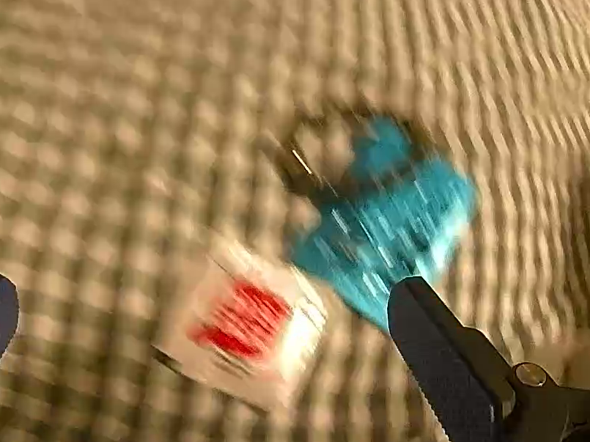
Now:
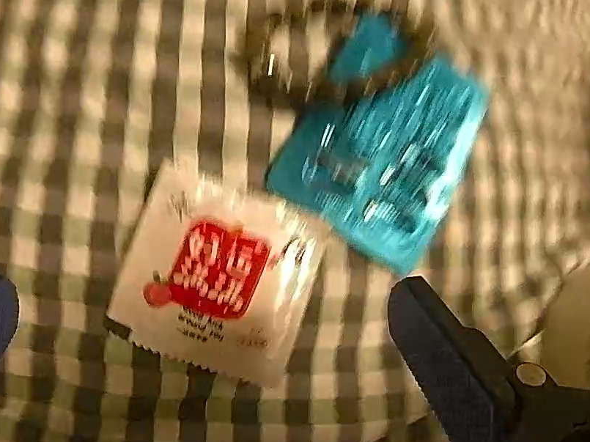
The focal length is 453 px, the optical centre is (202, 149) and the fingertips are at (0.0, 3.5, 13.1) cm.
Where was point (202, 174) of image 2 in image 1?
[243, 246]
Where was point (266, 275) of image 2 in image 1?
[285, 326]
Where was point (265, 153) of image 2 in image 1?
[295, 233]
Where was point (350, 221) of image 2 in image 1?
[355, 291]
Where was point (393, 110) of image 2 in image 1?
[397, 202]
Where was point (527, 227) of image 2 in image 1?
[502, 302]
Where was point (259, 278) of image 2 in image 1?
[280, 327]
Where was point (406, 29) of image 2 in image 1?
[414, 132]
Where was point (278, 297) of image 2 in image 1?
[295, 345]
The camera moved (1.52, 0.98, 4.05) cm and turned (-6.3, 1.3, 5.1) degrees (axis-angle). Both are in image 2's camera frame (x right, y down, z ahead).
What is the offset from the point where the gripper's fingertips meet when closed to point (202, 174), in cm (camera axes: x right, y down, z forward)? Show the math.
In image 1: (243, 246)
Lens distortion: small
Corrected for the turn = (243, 246) rotated by (6.3, -1.3, -5.1) degrees = (238, 191)
Shift in x = 238 − 202 = 36 px
Pixels from centre = 238 − 202 = 36 px
Depth = (focal length × move right − pixels from centre × move ahead) / shift = (453 × 1.52 − 36 × 4.05) / 36 = (688.56 − 145.8) / 36 = 542.76 / 36 = 15.1 cm
Right of the camera = (x − centre x) × depth / focal length = (202 − 202) × 15.1 / 453 = 0.0 cm
Down from the camera = (y − centre y) × depth / focal length = (174 − 149) × 15.1 / 453 = 0.8 cm
Offset = (right, down, depth) − fingertips = (0.0, 0.8, 15.1) − (0.0, 3.5, 13.1) = (0.0, -2.7, 2.0) cm
Between the fingers? no
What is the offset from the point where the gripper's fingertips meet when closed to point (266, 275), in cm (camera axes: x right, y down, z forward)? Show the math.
In image 1: (285, 326)
Lens distortion: too large to triangulate
Estimated depth ≈ 14.1 cm
Right of the camera ≈ 2.1 cm
Down from the camera ≈ 4.1 cm
Offset = (right, down, depth) − fingertips = (2.1, 4.1, 14.1) − (0.0, 3.5, 13.1) = (2.1, 0.6, 1.0) cm
Between the fingers? maybe
